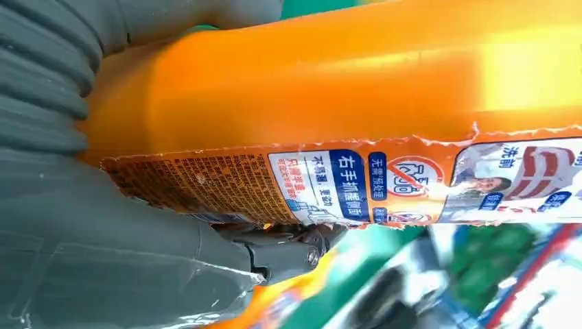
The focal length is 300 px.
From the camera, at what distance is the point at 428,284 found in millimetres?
969

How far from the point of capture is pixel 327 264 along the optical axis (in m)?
0.470
